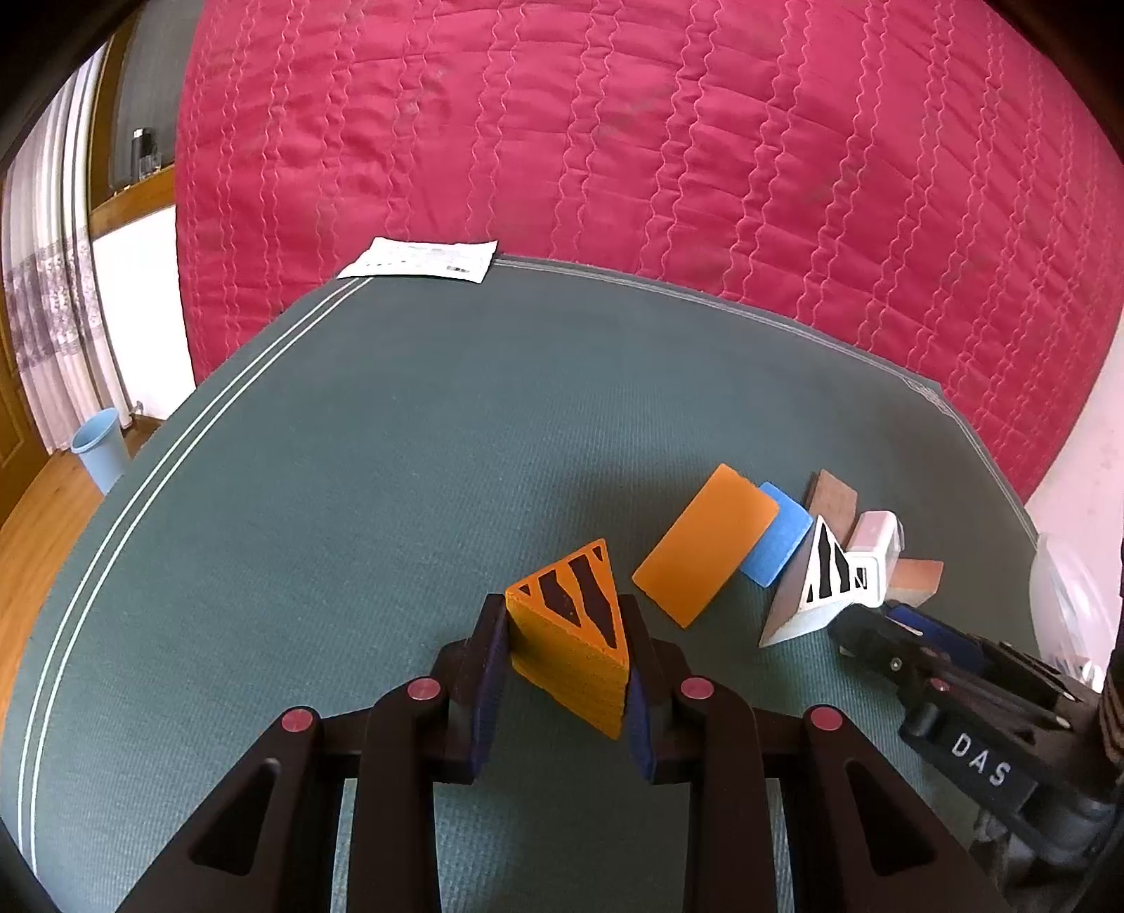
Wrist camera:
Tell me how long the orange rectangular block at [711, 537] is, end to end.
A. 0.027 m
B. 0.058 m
B
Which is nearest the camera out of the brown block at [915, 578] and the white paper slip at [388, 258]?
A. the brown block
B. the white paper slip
A
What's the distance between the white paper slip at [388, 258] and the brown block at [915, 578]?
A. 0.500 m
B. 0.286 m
A
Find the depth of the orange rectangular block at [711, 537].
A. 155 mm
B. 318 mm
A
